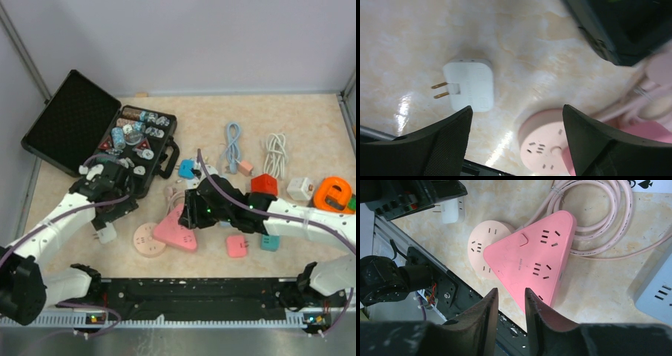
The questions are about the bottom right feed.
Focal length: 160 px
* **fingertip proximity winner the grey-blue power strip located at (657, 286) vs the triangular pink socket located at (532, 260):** the triangular pink socket
